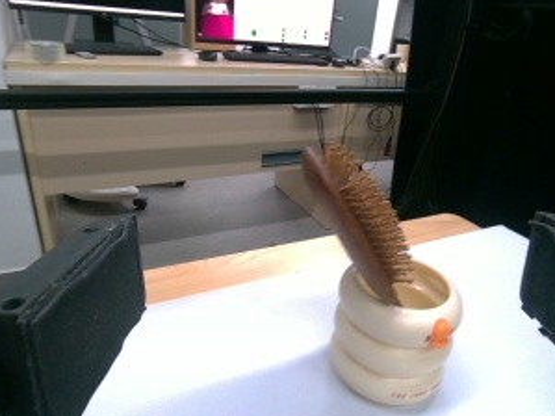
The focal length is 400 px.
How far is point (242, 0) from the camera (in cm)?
163.7
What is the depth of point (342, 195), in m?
0.259
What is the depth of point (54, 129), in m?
1.244
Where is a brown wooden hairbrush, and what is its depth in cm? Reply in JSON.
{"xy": [355, 203], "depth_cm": 26.2}
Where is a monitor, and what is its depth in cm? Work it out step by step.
Pixel: (262, 15)
Edges: (192, 16), (333, 16)
Apparent span = 333 − 192 = 141 px
True span ≈ 62.2 cm
Depth = focal length × true span ÷ apparent span = 400 × 62.2 ÷ 141 = 176.5 cm
